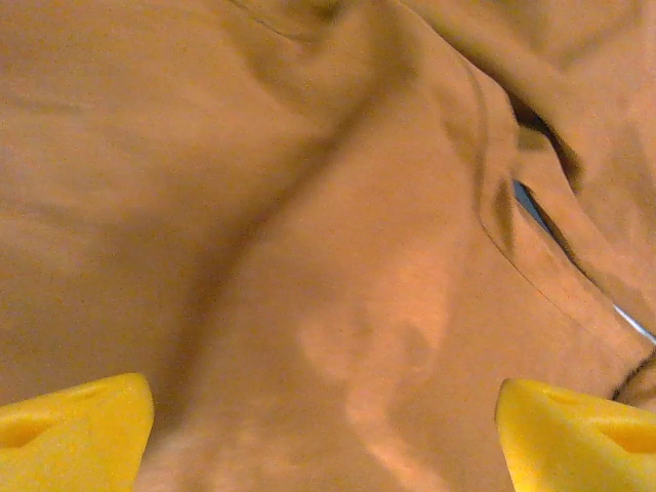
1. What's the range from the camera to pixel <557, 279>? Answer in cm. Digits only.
27.5
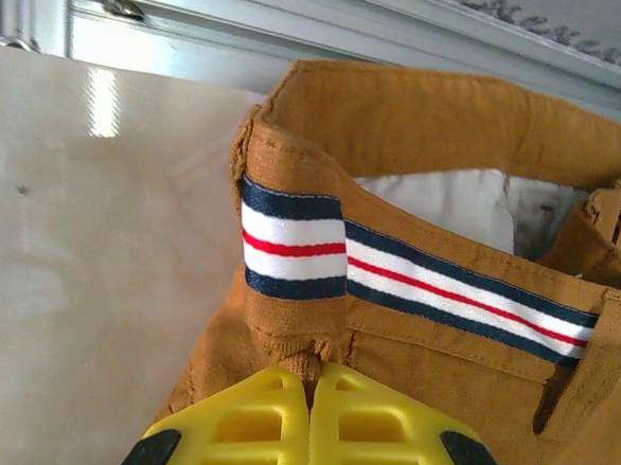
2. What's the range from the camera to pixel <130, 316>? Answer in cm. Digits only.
12.9
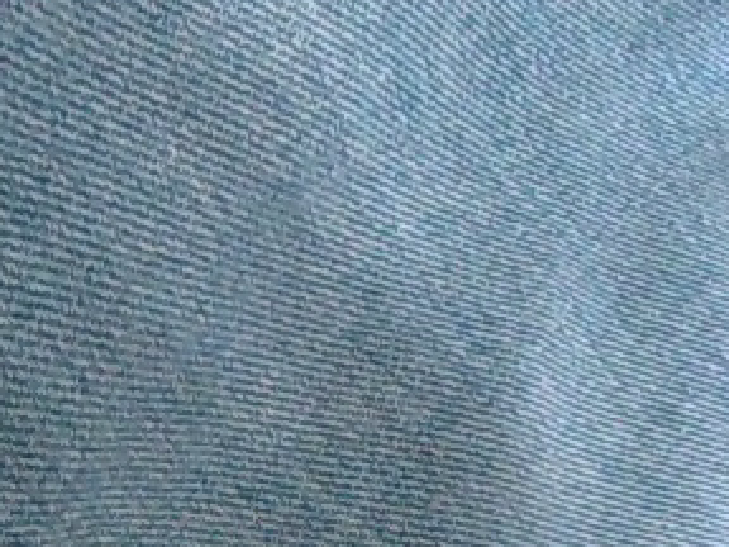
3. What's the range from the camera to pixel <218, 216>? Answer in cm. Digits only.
9.6
